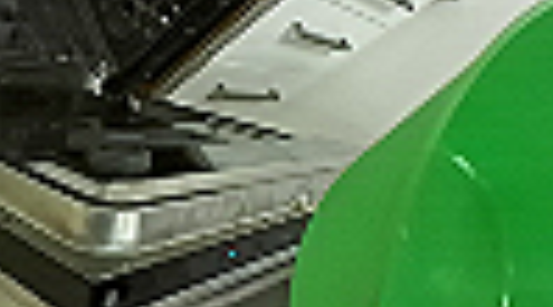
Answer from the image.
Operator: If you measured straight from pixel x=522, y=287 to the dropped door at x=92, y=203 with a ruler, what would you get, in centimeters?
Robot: Around 26.6 cm.
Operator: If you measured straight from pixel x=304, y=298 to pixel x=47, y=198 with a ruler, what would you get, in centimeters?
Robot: Around 27.9 cm.
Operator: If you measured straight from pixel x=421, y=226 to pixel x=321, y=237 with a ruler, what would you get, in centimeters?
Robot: Around 5.6 cm.
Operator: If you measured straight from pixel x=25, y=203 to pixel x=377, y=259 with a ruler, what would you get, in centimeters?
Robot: Around 33.4 cm.
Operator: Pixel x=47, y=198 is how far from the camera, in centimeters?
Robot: I'd estimate 35.9 cm.
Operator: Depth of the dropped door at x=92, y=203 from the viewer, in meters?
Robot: Maybe 0.346 m.
